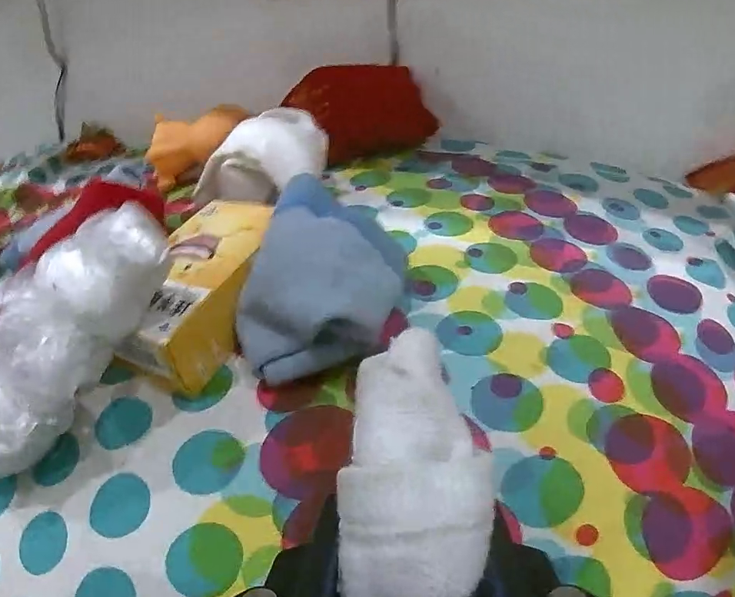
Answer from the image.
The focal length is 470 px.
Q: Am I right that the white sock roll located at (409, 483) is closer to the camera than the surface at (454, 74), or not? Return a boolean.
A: true
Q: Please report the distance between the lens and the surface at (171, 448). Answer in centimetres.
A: 15 centimetres
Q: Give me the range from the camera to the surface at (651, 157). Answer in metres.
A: 0.28 metres
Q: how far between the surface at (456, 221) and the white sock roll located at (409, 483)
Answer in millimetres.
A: 176 millimetres
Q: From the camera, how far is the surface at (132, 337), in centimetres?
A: 15 centimetres
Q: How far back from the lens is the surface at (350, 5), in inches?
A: 11 inches
